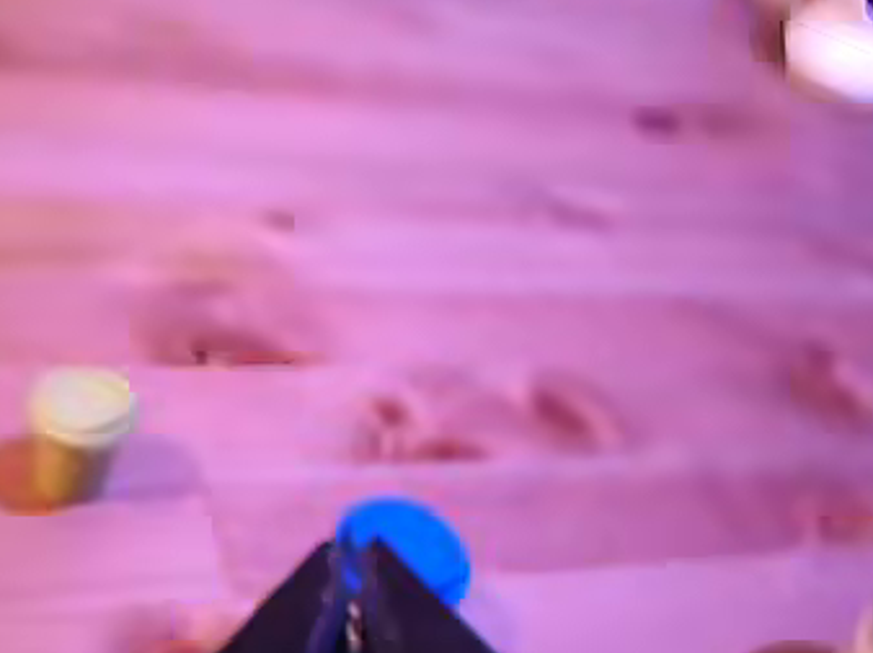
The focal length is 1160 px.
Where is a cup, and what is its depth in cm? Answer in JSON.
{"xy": [78, 406], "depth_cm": 32.3}
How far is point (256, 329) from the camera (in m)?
0.420
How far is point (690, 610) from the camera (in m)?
0.370
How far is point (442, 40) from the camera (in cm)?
65.9
